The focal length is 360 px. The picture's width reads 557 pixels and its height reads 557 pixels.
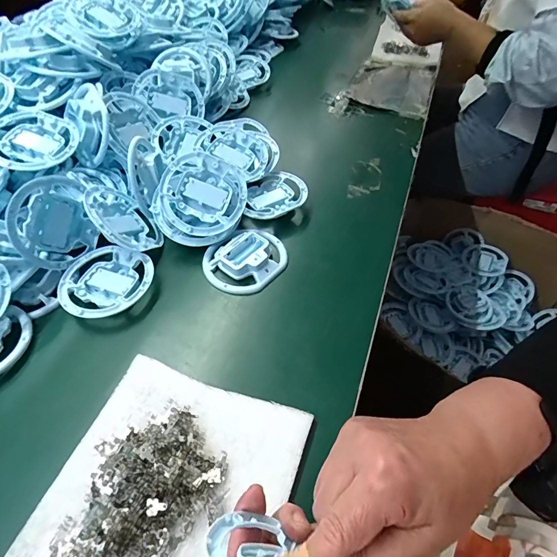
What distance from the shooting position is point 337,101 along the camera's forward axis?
0.715m

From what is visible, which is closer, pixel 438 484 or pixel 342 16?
pixel 438 484

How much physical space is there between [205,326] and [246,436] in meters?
0.132

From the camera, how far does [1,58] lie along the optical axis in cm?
51.6

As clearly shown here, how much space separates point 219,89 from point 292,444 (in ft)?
1.920

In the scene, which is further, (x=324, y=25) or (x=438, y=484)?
(x=324, y=25)

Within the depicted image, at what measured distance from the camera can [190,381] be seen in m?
0.355

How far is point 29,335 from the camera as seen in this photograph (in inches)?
15.59

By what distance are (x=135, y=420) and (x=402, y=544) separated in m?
0.237

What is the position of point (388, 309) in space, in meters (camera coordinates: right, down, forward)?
(0.266, 0.075, 0.874)

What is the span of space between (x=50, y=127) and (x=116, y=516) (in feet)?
1.564

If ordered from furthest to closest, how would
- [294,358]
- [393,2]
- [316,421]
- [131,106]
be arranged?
[393,2], [131,106], [294,358], [316,421]

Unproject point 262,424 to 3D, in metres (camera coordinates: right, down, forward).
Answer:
(-0.014, 0.131, 0.324)

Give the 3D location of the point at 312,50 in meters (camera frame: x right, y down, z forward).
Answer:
(0.087, -0.589, 0.931)

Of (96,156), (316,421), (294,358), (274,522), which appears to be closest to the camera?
(274,522)

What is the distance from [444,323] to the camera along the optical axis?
844 mm

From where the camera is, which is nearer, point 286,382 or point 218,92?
point 286,382

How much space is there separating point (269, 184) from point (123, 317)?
280 millimetres

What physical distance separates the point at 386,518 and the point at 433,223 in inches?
33.86

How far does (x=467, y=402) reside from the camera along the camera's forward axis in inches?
10.43

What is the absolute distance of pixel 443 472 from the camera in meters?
0.210

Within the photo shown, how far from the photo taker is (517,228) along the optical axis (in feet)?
2.725

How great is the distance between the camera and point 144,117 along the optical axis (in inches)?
21.33
